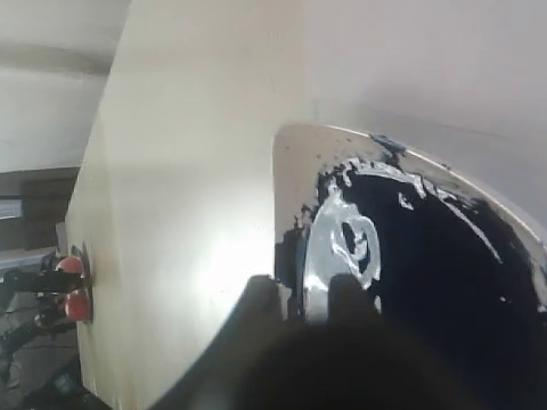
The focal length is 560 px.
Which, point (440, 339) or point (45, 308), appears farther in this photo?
point (45, 308)

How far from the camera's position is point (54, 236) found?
3.672 metres

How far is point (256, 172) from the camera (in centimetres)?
46.8

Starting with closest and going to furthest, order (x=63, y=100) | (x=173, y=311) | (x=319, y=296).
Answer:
1. (x=319, y=296)
2. (x=173, y=311)
3. (x=63, y=100)

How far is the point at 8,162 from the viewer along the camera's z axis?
2130 millimetres

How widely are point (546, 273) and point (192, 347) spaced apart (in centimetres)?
59.8

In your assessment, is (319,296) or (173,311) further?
(173,311)

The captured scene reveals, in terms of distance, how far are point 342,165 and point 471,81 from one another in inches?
3.88

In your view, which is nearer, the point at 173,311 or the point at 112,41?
the point at 173,311

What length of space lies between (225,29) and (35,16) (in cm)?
75.4

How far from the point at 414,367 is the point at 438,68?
0.199 m

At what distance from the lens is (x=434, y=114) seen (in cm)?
25.9

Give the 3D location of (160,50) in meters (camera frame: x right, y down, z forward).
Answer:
(-0.147, -0.201, 0.726)

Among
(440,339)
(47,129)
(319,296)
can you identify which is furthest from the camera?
(47,129)

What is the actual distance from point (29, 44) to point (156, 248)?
0.630 meters

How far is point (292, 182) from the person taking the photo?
36.6 cm

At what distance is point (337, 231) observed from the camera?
341mm

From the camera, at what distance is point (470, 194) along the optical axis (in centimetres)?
22.2

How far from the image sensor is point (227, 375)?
83 mm

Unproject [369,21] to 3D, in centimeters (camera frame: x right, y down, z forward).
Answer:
(5.2, -9.9, 29.7)

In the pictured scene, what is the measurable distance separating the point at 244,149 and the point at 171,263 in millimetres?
348

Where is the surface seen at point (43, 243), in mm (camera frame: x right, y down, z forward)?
(-1447, 236, 3644)

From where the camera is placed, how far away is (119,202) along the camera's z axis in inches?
46.50
